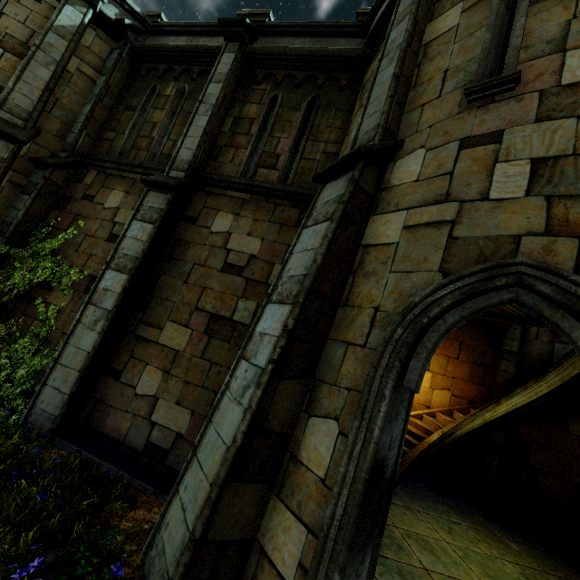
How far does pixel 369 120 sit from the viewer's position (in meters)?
4.42

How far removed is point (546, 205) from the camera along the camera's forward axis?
2.57 meters

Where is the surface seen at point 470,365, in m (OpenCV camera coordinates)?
(6.35, 2.66, 10.19)

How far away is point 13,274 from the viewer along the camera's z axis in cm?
636

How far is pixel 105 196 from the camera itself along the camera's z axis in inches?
285

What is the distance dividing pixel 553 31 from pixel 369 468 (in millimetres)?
4916

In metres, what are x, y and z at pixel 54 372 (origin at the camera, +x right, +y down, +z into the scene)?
(-4.24, 1.48, 5.23)

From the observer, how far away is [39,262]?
663 cm

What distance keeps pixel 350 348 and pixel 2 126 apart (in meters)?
8.88

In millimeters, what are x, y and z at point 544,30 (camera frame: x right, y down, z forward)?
(2823, -2884, 3221)

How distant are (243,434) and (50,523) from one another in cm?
259

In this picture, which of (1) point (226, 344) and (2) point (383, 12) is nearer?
(1) point (226, 344)

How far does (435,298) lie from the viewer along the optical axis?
2.73 meters

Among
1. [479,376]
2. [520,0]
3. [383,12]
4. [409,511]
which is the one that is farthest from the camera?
[479,376]

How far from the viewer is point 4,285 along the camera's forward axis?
6441 millimetres

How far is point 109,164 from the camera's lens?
7477mm

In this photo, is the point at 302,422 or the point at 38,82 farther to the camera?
the point at 38,82

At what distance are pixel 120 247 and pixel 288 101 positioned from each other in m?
5.10

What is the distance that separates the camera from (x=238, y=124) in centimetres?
710

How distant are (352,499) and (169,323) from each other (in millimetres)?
4465

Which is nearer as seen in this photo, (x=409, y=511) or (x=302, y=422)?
(x=302, y=422)

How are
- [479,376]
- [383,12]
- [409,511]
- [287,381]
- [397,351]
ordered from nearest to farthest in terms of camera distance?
[397,351] < [287,381] < [383,12] < [409,511] < [479,376]

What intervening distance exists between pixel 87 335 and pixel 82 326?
0.74 feet
